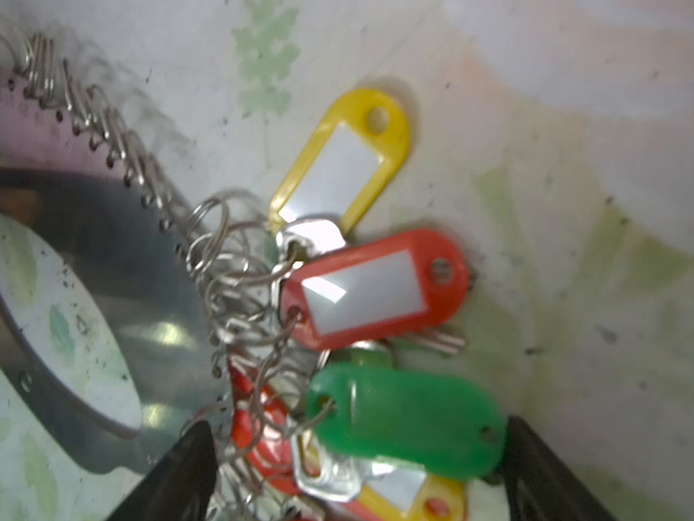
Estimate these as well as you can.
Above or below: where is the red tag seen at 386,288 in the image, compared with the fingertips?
Above.
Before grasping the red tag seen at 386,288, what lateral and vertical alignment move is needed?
0.9 cm to the right; 2.7 cm up.
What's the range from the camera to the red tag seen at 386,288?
10.0 cm.
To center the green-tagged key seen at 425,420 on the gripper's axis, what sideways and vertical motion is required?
1.7 cm to the right; 0.5 cm up.
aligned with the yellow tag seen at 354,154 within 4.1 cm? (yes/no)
No.
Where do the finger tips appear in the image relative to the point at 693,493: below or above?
Above.
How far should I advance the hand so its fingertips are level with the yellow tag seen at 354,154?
3.7 cm.
